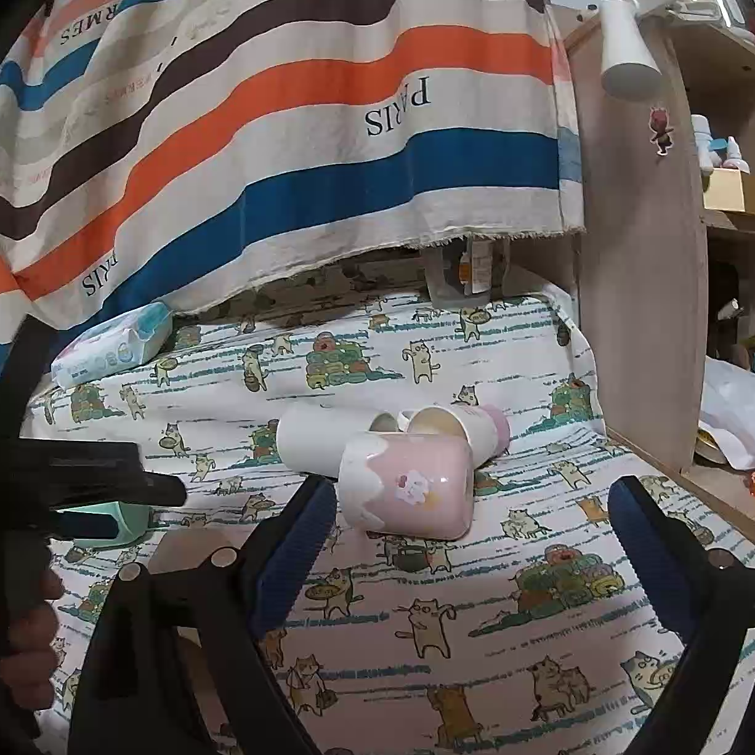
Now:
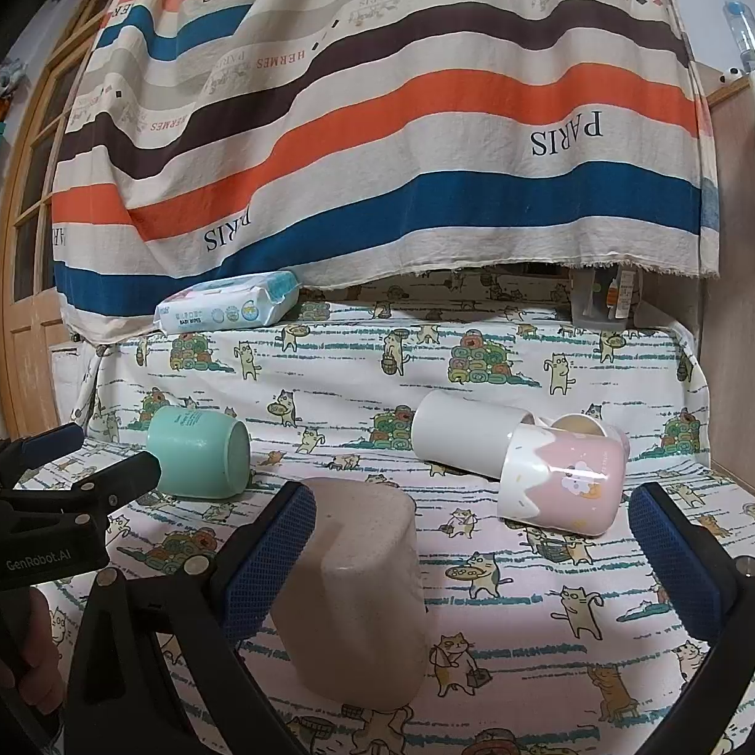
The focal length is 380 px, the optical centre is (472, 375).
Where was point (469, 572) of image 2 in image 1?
[326, 591]
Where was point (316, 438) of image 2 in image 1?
[207, 463]
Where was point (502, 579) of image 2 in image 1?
[354, 596]
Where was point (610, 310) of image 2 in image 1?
[465, 286]
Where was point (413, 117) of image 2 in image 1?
[241, 125]
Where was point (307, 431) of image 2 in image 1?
[198, 458]
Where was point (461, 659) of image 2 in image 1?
[312, 680]
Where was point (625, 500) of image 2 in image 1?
[498, 490]
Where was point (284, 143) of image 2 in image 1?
[135, 175]
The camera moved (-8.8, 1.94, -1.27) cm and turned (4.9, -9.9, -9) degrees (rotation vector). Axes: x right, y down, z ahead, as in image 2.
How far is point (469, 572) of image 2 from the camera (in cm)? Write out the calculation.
Same point in image 1: (326, 591)
Lens distortion: too large to triangulate
Estimated depth ≈ 24.1 cm
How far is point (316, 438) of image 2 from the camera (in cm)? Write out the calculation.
Same point in image 1: (207, 463)
Lens distortion: too large to triangulate
Estimated depth ≈ 45.3 cm
